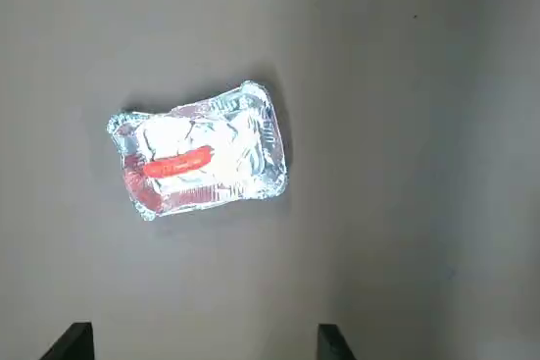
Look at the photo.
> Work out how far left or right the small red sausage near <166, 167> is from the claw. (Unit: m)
left by 0.089
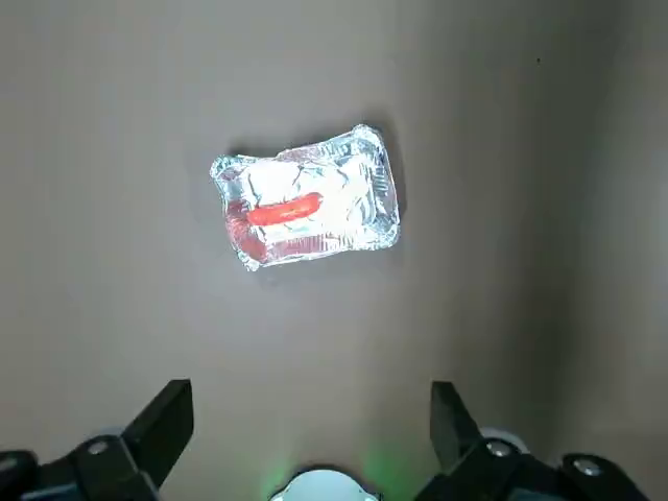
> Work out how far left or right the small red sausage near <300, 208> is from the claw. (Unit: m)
left by 0.048
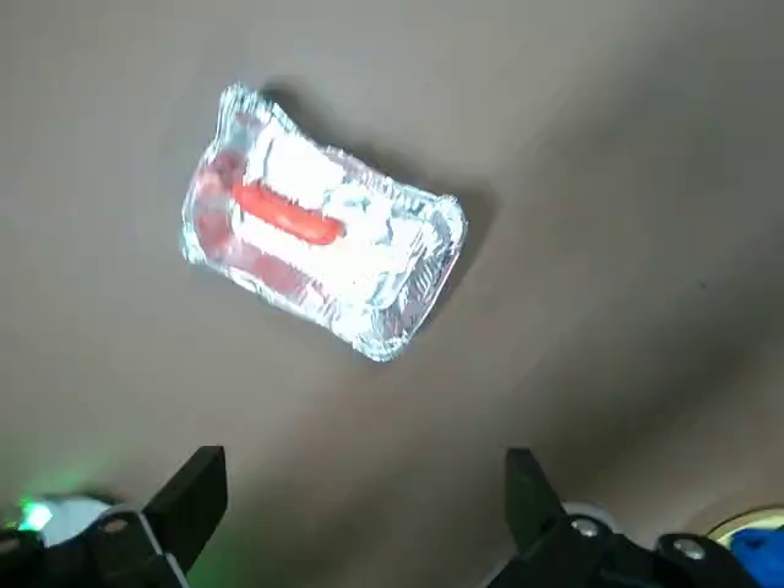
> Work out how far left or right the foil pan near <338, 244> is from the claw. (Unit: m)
left by 0.047
